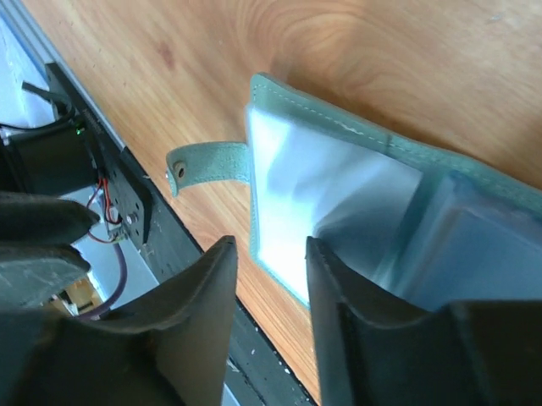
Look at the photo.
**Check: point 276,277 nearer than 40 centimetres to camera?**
Yes.

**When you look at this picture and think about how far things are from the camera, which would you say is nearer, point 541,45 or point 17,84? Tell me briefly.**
Point 541,45 is closest.

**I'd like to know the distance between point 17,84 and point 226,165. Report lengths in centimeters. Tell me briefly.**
About 56.6 centimetres, straight-line.

